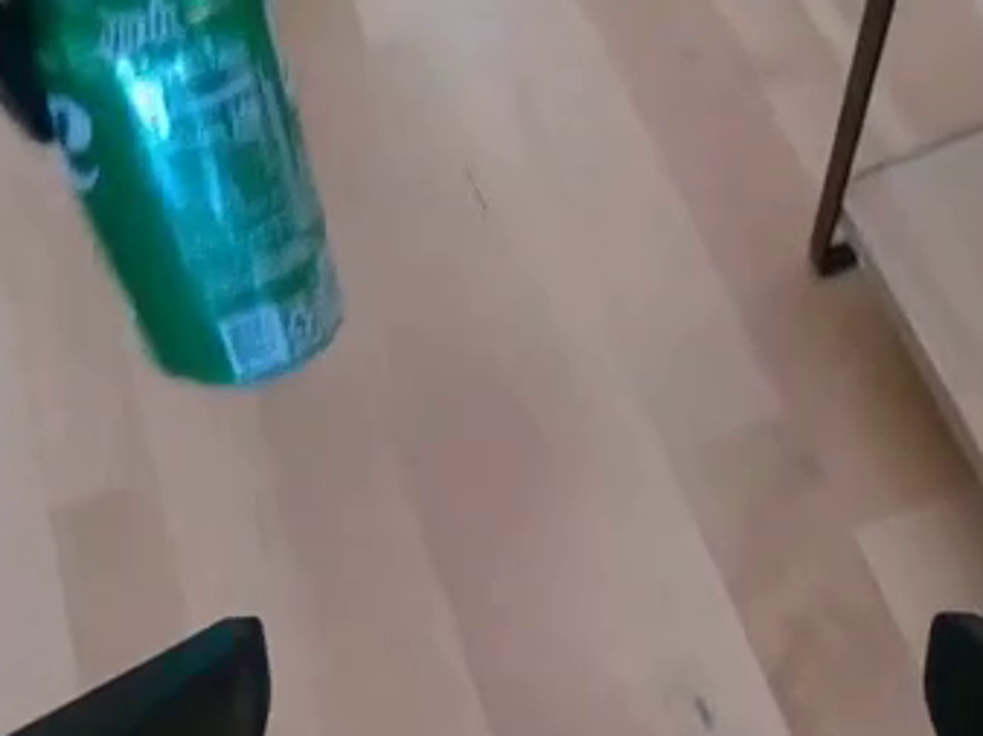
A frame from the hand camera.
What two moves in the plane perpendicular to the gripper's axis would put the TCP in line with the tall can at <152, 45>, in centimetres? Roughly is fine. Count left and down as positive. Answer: [+9, -8]
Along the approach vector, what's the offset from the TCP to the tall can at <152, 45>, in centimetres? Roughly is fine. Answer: 14
